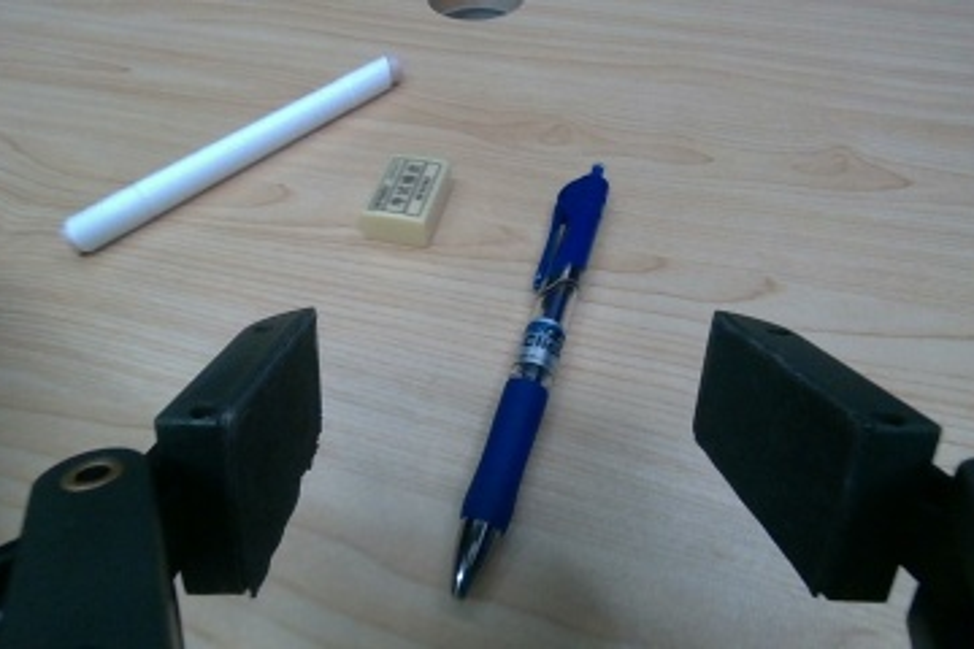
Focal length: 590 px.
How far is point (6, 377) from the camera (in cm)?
17.2
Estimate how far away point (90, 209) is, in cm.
19.7
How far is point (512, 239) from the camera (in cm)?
19.7
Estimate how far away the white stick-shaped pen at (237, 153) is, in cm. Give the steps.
Actual size ≈ 14.1 cm
Edges: (68, 240), (396, 72)
Size in the image = √((396 − 68)² + (240 − 72)²) = 369 px
Depth = focal length × actual size ÷ size in the image = 590 × 14.1 ÷ 369 = 22.5 cm
